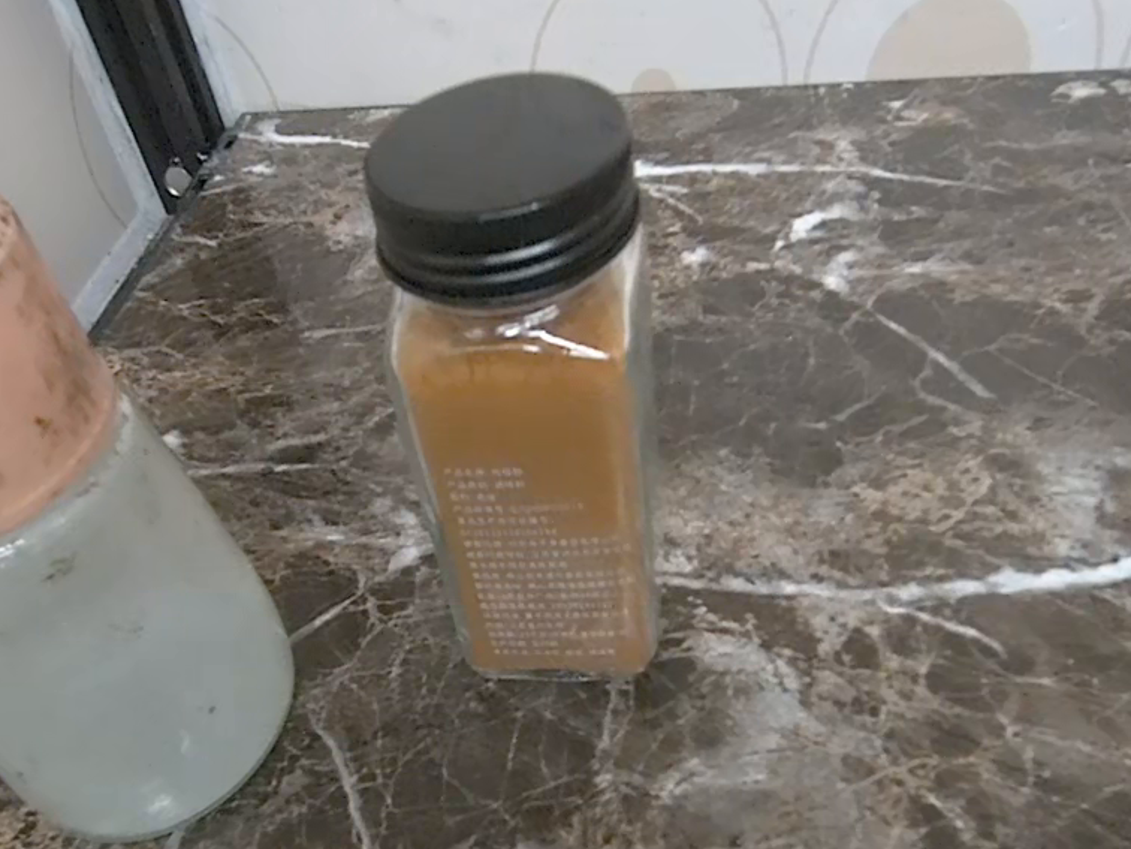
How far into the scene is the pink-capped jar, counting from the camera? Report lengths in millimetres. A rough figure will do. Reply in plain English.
The distance from the camera to the pink-capped jar comes out to 162 millimeters.
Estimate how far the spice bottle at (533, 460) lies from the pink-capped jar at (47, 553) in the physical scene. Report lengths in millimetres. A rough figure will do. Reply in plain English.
The pink-capped jar and the spice bottle sit about 80 millimeters from each other.
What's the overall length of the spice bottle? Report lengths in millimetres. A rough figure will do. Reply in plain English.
Lengthwise, the spice bottle comes in at around 107 millimeters.
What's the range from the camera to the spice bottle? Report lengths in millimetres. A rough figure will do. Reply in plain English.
From where the picture was taken, the spice bottle is about 171 millimeters away.
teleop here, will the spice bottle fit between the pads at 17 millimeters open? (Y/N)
N
